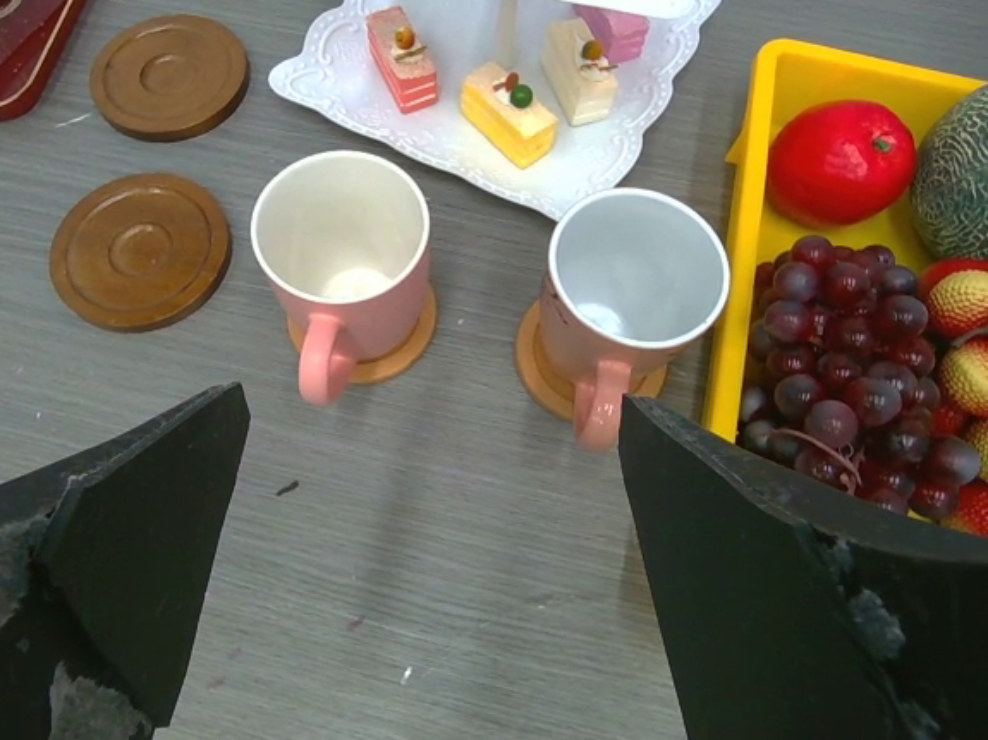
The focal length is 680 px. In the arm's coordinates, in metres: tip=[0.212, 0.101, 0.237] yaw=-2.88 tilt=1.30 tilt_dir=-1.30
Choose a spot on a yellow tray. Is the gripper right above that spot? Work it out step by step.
Yellow tray: pixel (794, 74)
Spot straight below the gripper: (442, 539)
Offset right in the image ≈ 0.223 m
Offset up in the image ≈ 0.281 m
Image right, in the arm's axes = (cos(yaw), sin(yaw)) = (cos(-2.88), sin(-2.88)) = (-0.966, -0.259)
Image up, in the arm's axes = (-sin(yaw), cos(yaw)) = (0.259, -0.966)
Move = offset right × image right + offset up × image up = 0.223 × (-0.966, -0.259) + 0.281 × (0.259, -0.966) = (-0.143, -0.329) m
Goal = tip + move = (0.212, 0.101) + (-0.143, -0.329) = (0.069, -0.228) m
Length of the move = √((-0.143)² + (-0.329)²) = 0.359 m
Lined up (within 0.02 m)? 0.359 ≥ 0.02, so no
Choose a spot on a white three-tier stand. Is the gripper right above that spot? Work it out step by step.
White three-tier stand: pixel (469, 19)
Spot straight below the gripper: (442, 539)
Offset right in the image ≈ 0.017 m
Offset up in the image ≈ 0.372 m
Image right, in the arm's axes = (cos(yaw), sin(yaw)) = (cos(-2.88), sin(-2.88)) = (-0.966, -0.259)
Image up, in the arm's axes = (-sin(yaw), cos(yaw)) = (0.259, -0.966)
Move = offset right × image right + offset up × image up = 0.017 × (-0.966, -0.259) + 0.372 × (0.259, -0.966) = (0.080, -0.364) m
Goal = tip + move = (0.212, 0.101) + (0.080, -0.364) = (0.292, -0.263) m
Length of the move = √(0.080² + (-0.364)²) = 0.373 m
Lined up (within 0.02 m)? 0.373 ≥ 0.02, so no
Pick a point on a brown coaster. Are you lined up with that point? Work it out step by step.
Brown coaster: pixel (141, 251)
Spot straight below the gripper: (442, 539)
Offset right in the image ≈ -0.190 m
Offset up in the image ≈ 0.170 m
Image right, in the arm's axes = (cos(yaw), sin(yaw)) = (cos(-2.88), sin(-2.88)) = (-0.966, -0.259)
Image up, in the arm's axes = (-sin(yaw), cos(yaw)) = (0.259, -0.966)
Move = offset right × image right + offset up × image up = -0.190 × (-0.966, -0.259) + 0.170 × (0.259, -0.966) = (0.228, -0.115) m
Goal = tip + move = (0.212, 0.101) + (0.228, -0.115) = (0.440, -0.014) m
Length of the move = √(0.228² + (-0.115)²) = 0.255 m
Lined up (within 0.02 m)? 0.255 ≥ 0.02, so no
